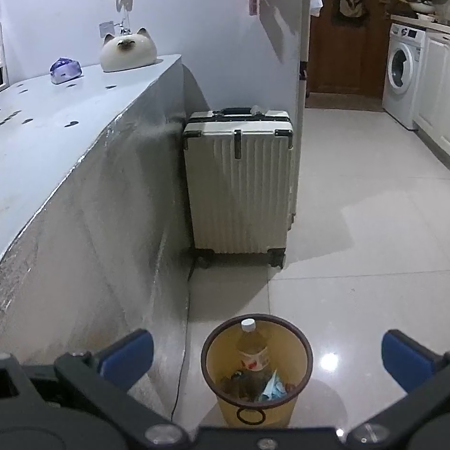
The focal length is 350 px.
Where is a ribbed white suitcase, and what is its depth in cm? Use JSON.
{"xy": [237, 152], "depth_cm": 107.0}
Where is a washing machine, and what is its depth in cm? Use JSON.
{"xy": [406, 41], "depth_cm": 232.6}
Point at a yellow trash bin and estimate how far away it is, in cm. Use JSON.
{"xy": [290, 352], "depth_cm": 84.6}
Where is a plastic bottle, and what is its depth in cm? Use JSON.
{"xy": [253, 346], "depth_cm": 84.0}
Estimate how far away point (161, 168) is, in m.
0.844
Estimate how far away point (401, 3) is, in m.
2.476
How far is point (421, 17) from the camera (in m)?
2.187
